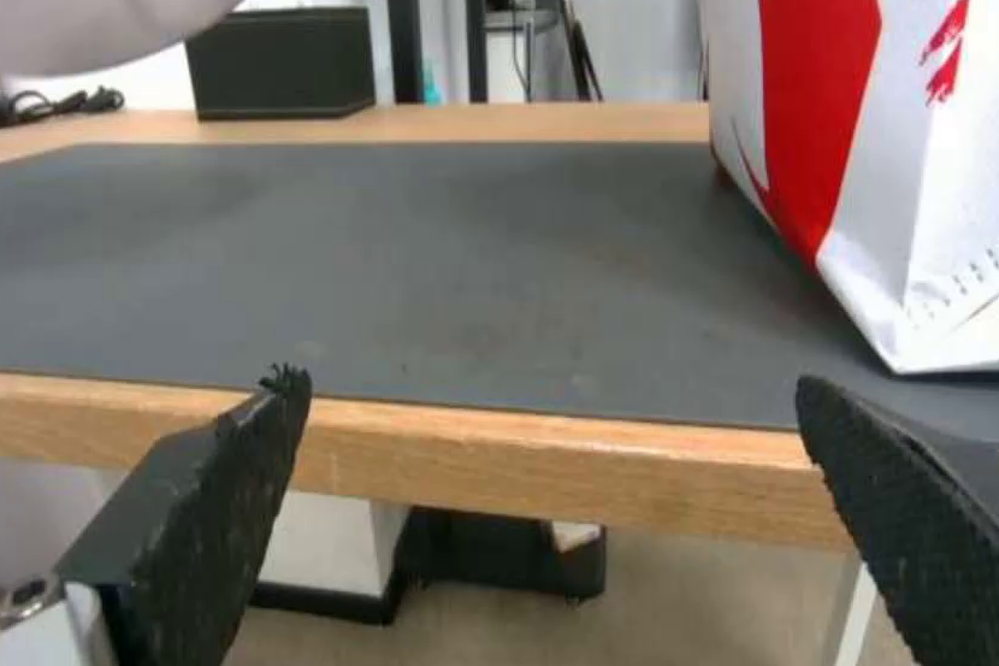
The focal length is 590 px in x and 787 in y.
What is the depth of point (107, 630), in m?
0.075
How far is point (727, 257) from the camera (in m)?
0.311
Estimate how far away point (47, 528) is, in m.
1.249
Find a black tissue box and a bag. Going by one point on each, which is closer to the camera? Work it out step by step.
Black tissue box: pixel (264, 62), depth ≈ 72.6 cm
Bag: pixel (898, 95), depth ≈ 18.7 cm
Depths: 18.7 < 72.6
Closer to the camera: bag
